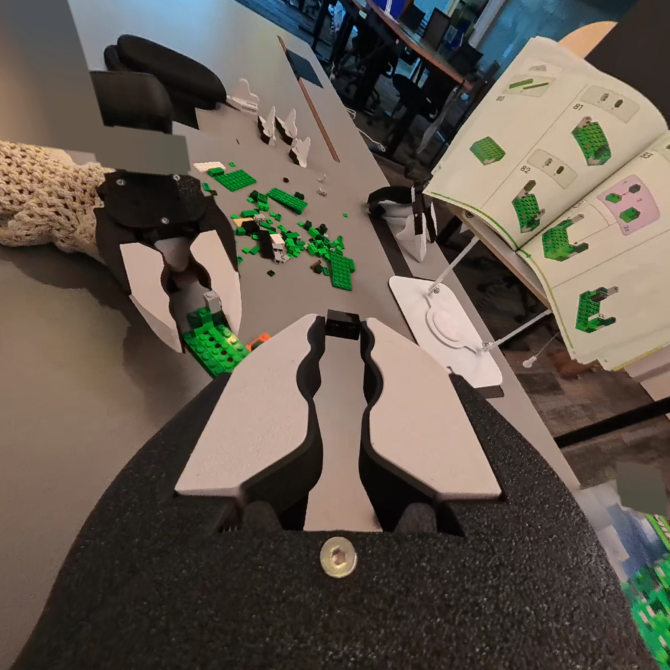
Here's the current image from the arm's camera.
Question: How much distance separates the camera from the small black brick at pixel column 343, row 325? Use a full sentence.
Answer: The small black brick at pixel column 343, row 325 is at a depth of 5.5 in.

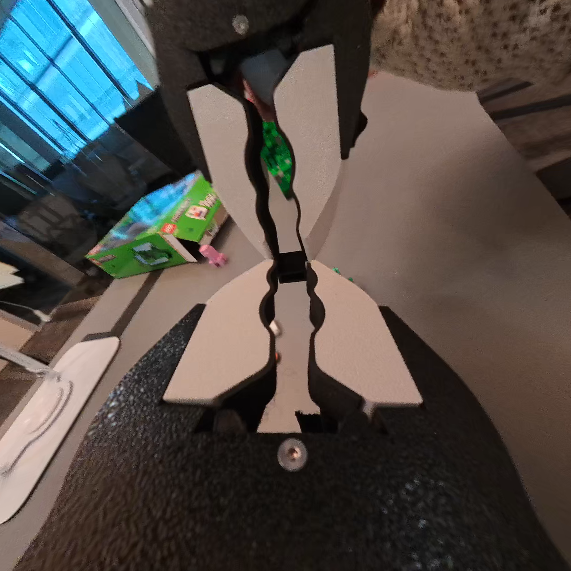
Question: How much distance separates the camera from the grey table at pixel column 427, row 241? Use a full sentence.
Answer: The grey table at pixel column 427, row 241 is at a depth of 9.7 in.

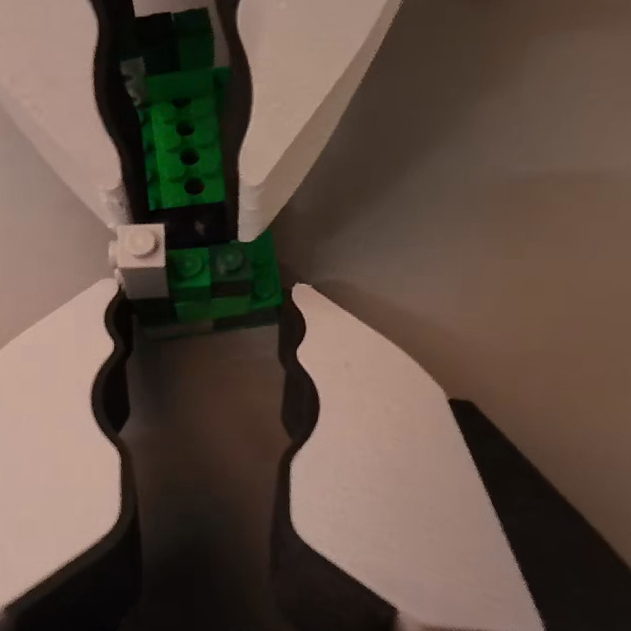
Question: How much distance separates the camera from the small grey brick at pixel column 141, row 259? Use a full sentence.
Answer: The small grey brick at pixel column 141, row 259 is at a depth of 3.8 in.

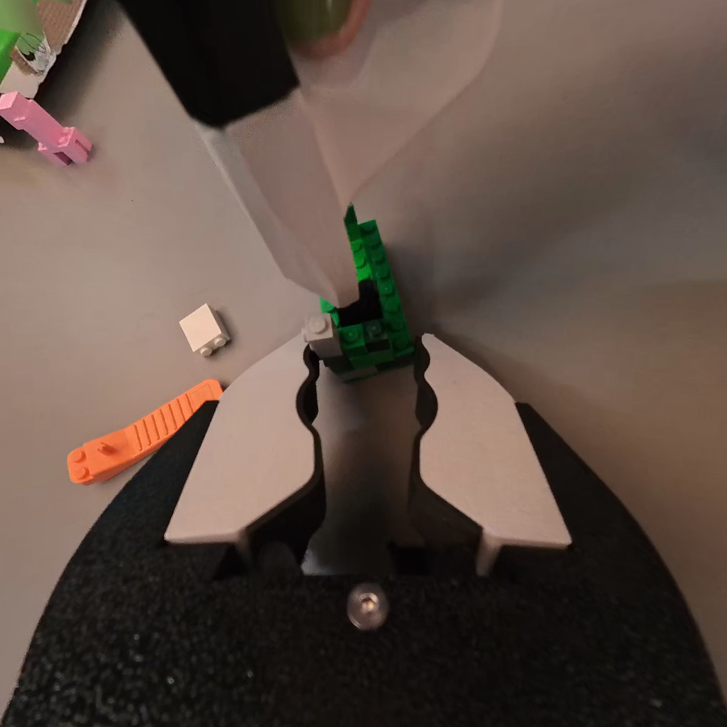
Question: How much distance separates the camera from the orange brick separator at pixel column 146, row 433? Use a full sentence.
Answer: The orange brick separator at pixel column 146, row 433 is at a depth of 6.1 in.

